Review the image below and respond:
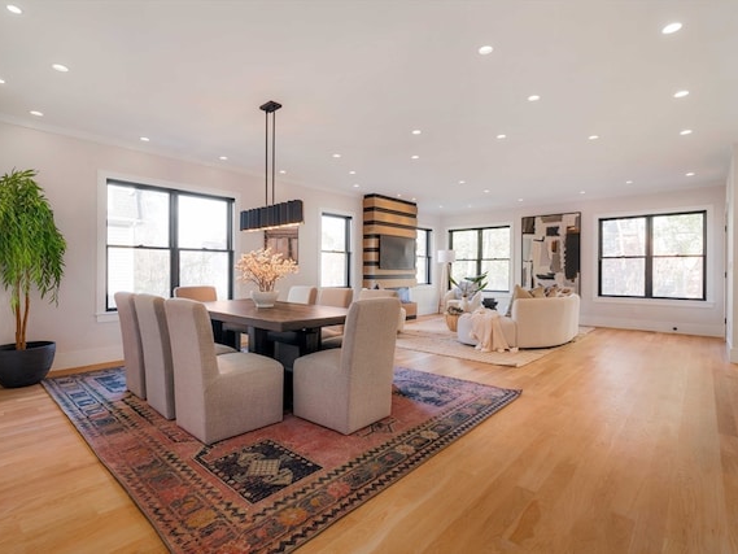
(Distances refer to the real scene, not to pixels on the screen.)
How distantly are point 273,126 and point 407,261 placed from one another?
5.14 meters

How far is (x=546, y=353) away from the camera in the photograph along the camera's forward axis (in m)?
5.28

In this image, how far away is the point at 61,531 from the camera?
1684 mm

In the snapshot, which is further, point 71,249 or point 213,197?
point 213,197

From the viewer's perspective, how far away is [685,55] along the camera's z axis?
2.75m

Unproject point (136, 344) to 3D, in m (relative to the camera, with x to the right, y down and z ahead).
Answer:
(-2.07, 0.60, 3.31)

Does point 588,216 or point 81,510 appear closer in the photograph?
point 81,510

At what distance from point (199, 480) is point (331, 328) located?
266 cm

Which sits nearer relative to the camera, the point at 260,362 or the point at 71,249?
the point at 260,362

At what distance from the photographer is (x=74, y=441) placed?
8.41ft

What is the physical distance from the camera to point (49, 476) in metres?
2.13

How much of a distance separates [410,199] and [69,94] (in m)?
6.28

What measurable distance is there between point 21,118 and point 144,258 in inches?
76.2

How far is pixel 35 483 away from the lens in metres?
2.06

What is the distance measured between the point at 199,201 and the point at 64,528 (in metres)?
4.69

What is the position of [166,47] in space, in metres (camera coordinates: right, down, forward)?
(-1.46, -1.66, 2.68)

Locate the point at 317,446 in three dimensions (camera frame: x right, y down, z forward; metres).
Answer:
(-0.34, 1.12, 2.46)

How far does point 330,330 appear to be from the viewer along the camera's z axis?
4.51m

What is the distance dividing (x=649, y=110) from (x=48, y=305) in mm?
6761

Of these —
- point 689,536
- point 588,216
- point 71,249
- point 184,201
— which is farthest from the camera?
point 588,216

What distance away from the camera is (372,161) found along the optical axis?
18.2 feet

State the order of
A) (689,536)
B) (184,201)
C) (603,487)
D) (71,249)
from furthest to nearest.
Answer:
(184,201), (71,249), (603,487), (689,536)

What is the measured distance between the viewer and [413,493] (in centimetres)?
198
